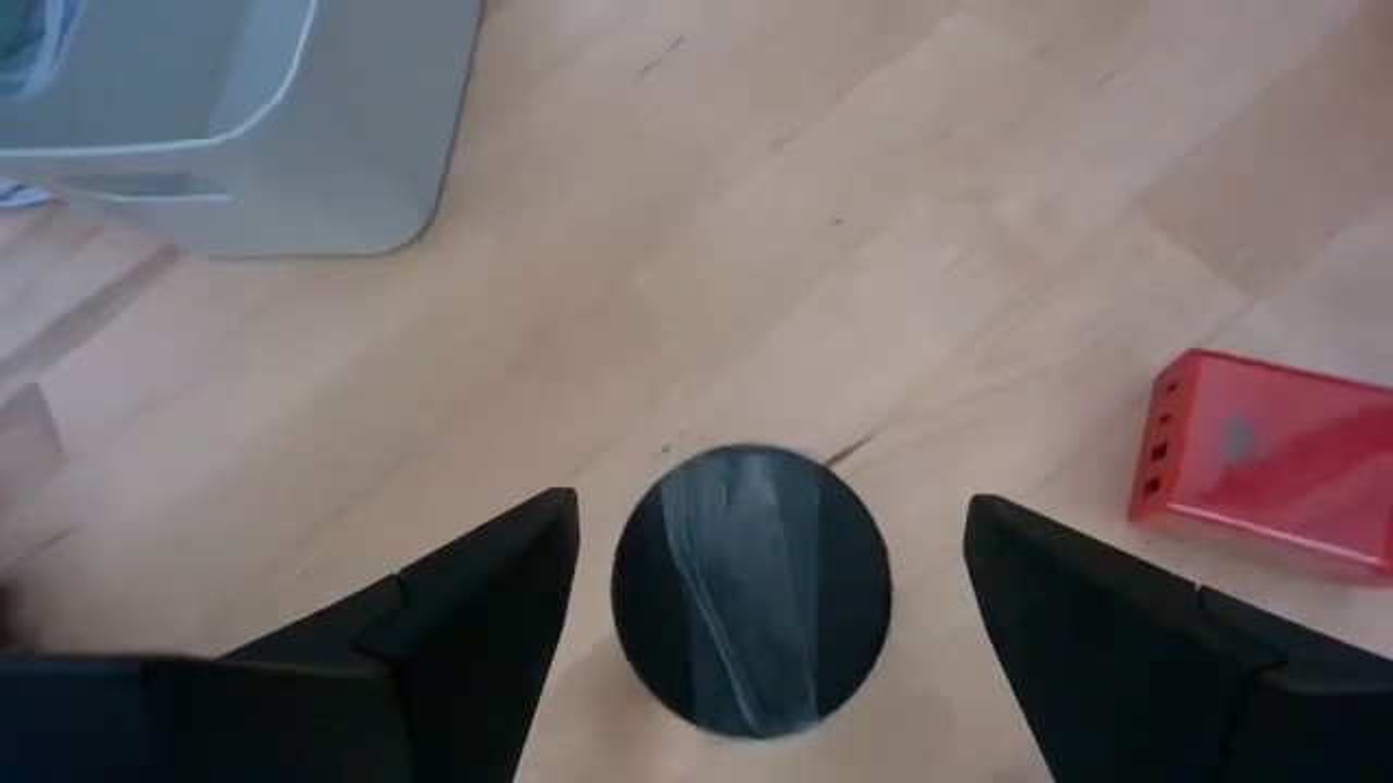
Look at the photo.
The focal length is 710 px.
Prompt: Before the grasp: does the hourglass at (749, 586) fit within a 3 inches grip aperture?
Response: Yes.

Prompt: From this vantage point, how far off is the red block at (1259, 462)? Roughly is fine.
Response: 17 centimeters.

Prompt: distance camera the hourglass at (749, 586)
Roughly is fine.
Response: 11 centimeters.

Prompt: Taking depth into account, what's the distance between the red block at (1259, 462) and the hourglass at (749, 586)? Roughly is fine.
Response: 14 centimeters.

